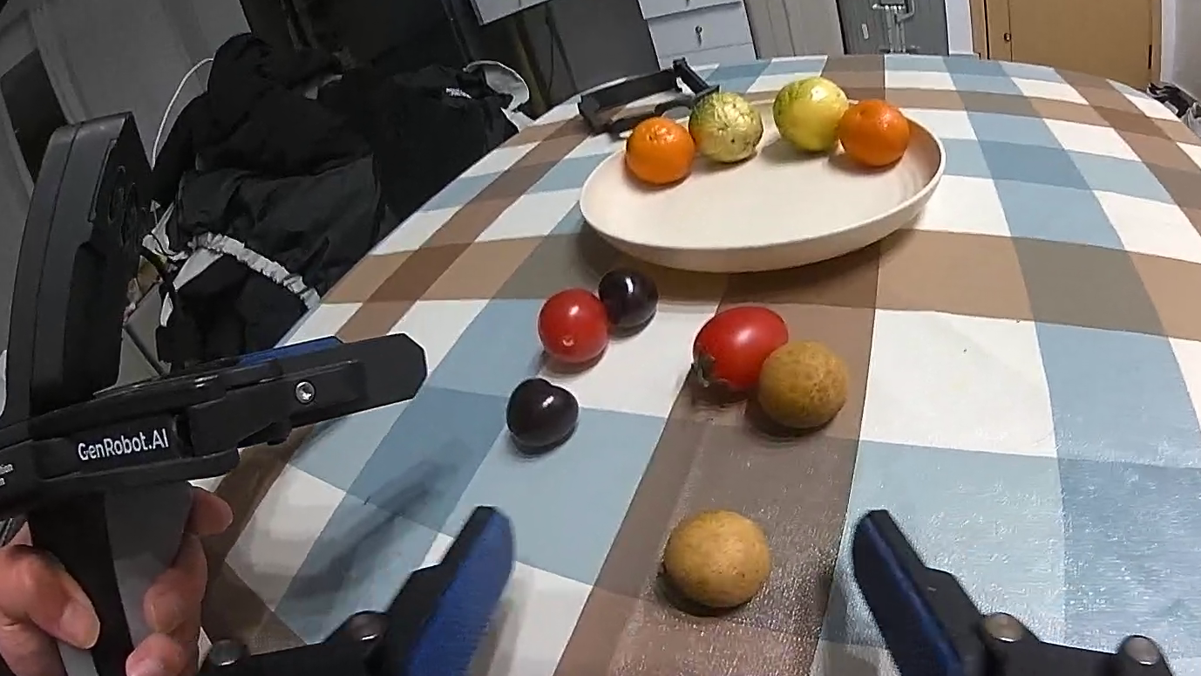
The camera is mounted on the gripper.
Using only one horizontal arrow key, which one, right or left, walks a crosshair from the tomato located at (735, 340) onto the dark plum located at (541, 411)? Left.
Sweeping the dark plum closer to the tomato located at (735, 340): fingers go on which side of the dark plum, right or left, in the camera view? Left.
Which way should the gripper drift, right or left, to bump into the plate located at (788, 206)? Right.
